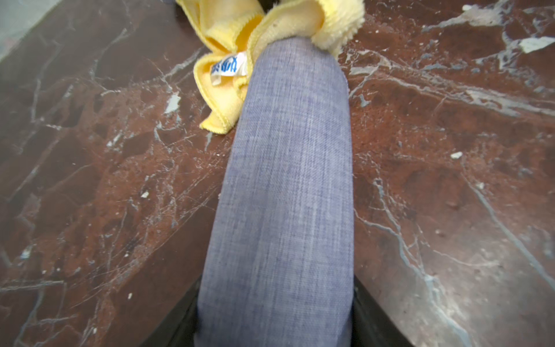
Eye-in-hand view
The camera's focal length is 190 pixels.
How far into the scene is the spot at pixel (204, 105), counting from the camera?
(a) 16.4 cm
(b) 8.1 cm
(a)
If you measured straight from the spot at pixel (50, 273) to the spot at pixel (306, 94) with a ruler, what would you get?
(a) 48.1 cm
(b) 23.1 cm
(b)
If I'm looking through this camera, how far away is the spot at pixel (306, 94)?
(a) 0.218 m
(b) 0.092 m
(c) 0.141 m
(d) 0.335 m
(b)
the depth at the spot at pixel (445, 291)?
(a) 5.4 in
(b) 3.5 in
(b)
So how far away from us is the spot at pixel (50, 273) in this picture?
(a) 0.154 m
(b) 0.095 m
(a)
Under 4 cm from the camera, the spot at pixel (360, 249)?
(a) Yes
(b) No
(b)
